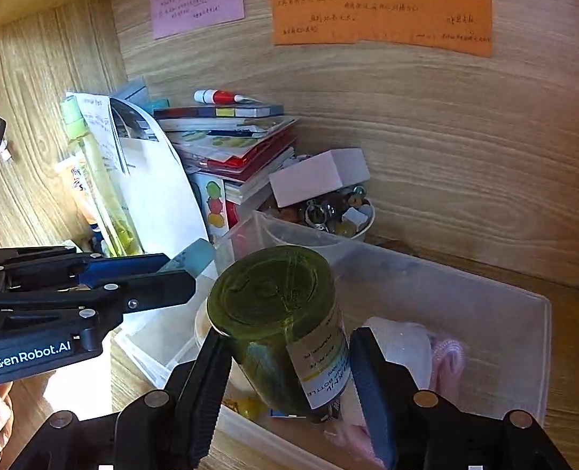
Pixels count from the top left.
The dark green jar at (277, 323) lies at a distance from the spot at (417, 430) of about 0.053 m.
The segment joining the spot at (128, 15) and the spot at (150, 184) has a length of 0.274 m.
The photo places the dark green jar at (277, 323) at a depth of 0.100 m.
